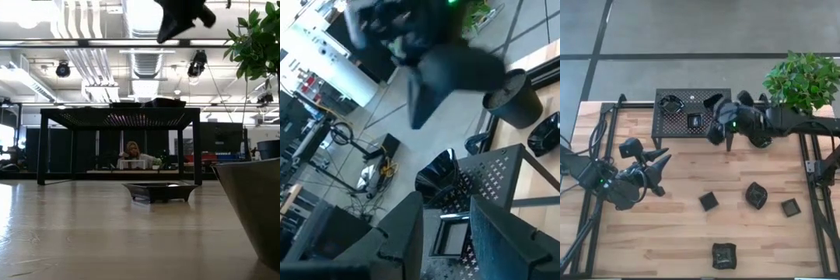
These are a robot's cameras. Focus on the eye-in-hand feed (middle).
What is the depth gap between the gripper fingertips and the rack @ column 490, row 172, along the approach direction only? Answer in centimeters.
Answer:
28.6 centimeters
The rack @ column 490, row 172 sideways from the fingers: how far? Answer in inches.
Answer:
right by 3.5 inches
